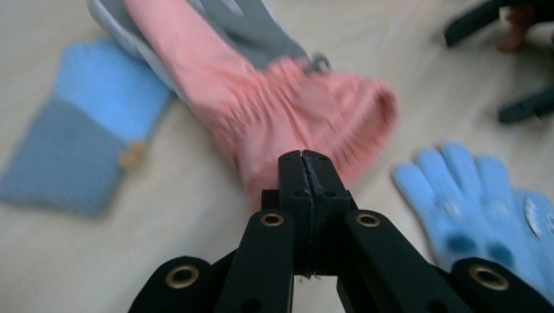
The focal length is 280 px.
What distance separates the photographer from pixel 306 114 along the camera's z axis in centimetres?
14.8

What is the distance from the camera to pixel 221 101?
15.2cm

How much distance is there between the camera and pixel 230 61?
0.168 metres

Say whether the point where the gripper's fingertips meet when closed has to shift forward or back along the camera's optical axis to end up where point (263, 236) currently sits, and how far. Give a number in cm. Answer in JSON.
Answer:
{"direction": "back", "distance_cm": 4.8}

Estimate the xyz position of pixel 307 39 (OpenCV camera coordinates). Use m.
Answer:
(0.025, -0.097, 0.235)

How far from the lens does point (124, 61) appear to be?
19.6 centimetres

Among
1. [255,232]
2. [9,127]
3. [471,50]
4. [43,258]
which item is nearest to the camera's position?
[255,232]

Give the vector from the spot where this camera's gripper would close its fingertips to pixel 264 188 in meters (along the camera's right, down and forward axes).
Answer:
(-0.015, 0.007, 0.016)

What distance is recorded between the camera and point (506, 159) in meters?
0.191

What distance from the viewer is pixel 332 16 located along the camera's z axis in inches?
9.96

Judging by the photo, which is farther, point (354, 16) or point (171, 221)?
point (354, 16)

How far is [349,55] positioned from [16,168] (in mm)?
232

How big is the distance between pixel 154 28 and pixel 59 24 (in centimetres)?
11.2

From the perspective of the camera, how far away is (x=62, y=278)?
0.137 metres

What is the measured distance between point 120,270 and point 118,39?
14.9cm

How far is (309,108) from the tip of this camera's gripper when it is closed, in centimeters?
4.8

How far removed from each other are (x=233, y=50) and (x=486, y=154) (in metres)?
0.182

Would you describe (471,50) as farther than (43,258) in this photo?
Yes

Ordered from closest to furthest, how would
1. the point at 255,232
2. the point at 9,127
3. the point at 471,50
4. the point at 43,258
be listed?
the point at 255,232 → the point at 43,258 → the point at 9,127 → the point at 471,50

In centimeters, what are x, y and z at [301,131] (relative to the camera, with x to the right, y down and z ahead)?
(1.2, -1.3, 14.4)

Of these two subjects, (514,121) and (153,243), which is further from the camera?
(514,121)

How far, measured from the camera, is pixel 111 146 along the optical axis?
16.5 cm

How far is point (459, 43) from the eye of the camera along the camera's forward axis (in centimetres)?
24.7

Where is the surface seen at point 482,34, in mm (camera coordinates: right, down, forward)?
(187, -111, 255)

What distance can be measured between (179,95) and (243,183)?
83mm

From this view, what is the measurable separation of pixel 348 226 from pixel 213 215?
10.3 cm

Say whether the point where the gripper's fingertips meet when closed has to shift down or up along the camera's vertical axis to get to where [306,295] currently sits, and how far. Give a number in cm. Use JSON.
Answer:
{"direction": "down", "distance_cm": 6.2}
